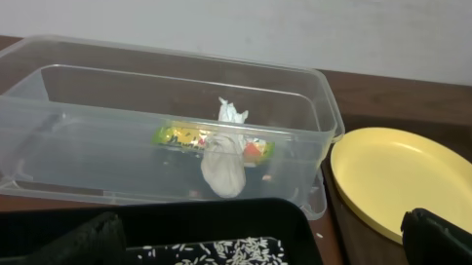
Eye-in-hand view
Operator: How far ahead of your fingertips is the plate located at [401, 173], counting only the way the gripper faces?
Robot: 23.7cm
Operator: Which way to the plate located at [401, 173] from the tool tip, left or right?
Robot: right
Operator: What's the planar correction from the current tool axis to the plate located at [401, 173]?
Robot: 16.7cm to the right, then 15.6cm down
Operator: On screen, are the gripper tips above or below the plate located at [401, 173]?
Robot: below
